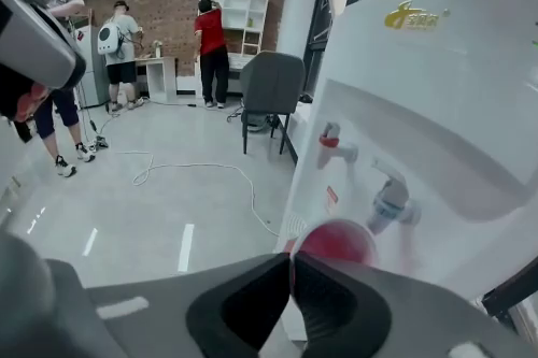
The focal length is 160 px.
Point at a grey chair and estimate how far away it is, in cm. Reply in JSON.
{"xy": [272, 91], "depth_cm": 100.5}
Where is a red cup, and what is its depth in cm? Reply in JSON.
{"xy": [339, 244], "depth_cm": 12.1}
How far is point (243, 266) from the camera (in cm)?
8.2
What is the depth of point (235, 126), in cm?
177.7
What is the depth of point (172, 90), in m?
2.341
